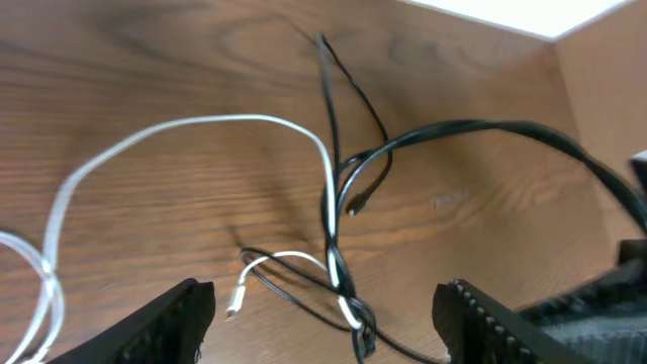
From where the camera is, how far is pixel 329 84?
0.388 metres

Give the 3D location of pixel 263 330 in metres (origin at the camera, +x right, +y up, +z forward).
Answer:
(-0.057, -0.134, 0.297)

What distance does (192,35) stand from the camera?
312mm

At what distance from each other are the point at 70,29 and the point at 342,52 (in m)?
0.273

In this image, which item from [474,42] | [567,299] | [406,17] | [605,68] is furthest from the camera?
[605,68]

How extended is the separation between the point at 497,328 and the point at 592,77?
2.912 ft

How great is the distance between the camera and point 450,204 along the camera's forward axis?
1.521 ft

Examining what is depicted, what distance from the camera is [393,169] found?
0.418 m

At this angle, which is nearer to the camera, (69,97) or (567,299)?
(567,299)

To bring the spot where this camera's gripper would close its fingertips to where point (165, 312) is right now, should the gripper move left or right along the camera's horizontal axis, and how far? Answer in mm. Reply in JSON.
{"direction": "left", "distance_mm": 36}

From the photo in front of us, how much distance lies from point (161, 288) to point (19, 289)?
0.086 meters

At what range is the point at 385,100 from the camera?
43.4 cm

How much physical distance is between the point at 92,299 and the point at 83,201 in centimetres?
7.3

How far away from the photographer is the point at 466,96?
1.754ft

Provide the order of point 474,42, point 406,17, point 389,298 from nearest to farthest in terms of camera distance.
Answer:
point 389,298, point 406,17, point 474,42

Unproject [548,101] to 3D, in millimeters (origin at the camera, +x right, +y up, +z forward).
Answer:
(474, 172, 693)

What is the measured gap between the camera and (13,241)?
221 mm

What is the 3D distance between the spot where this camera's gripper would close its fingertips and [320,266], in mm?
250

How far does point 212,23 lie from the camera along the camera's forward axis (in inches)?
12.80

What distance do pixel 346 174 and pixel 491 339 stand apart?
30.9 cm

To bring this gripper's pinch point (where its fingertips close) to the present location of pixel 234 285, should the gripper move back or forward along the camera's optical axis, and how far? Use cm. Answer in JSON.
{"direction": "forward", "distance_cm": 19.5}

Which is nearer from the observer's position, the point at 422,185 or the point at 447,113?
the point at 422,185

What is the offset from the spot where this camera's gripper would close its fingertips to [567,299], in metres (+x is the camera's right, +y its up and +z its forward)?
(0.124, -0.026, 0.070)

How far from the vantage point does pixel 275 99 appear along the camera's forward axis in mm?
347

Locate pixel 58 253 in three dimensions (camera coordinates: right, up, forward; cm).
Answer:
(-19.1, -5.0, 23.2)

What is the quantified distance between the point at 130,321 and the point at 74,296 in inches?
8.70

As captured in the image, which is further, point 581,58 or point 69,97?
point 581,58
